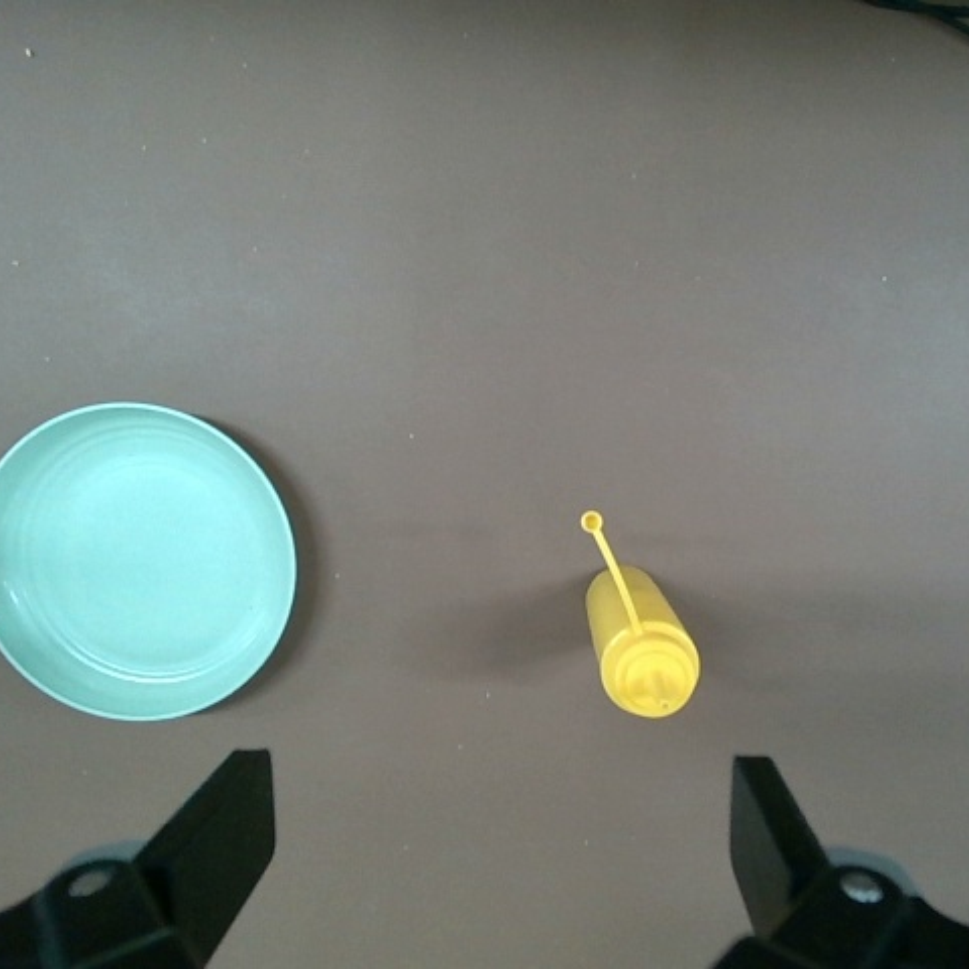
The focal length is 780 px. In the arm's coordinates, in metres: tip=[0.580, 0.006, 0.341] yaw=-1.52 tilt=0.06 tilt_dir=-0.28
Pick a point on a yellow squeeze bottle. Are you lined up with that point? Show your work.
Yellow squeeze bottle: at (647, 655)
Going straight down, the gripper lands at: (529, 546)
Error right in the picture ~ 0.055 m
Error up in the picture ~ -0.032 m
Picture right, in the arm's axes = (cos(yaw), sin(yaw)) = (cos(-1.52), sin(-1.52)) = (0.051, -0.999)
Picture up, in the arm's axes = (-sin(yaw), cos(yaw)) = (0.999, 0.051)
Move = error right * picture right + error up * picture up = 0.055 * (0.051, -0.999) + (-0.032) * (0.999, 0.051) = (-0.029, -0.057) m
Goal = tip + move = (0.580, 0.006) + (-0.029, -0.057) = (0.551, -0.051) m
Length of the move = sqrt((-0.029)**2 + (-0.057)**2) = 0.064 m
Lined up (within 0.02 m)? 0.064 >= 0.02, so no
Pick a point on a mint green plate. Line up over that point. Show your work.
Mint green plate: at (132, 550)
Going straight down, the gripper lands at: (529, 546)
Error right in the picture ~ -0.254 m
Error up in the picture ~ 0.002 m
Picture right, in the arm's axes = (cos(yaw), sin(yaw)) = (cos(-1.52), sin(-1.52)) = (0.051, -0.999)
Picture up, in the arm's axes = (-sin(yaw), cos(yaw)) = (0.999, 0.051)
Move = error right * picture right + error up * picture up = -0.254 * (0.051, -0.999) + 0.002 * (0.999, 0.051) = (-0.011, 0.254) m
Goal = tip + move = (0.580, 0.006) + (-0.011, 0.254) = (0.569, 0.260) m
Length of the move = sqrt((-0.011)**2 + 0.254**2) = 0.254 m
Already lined up (within 0.02 m)? 0.254 >= 0.02, so no
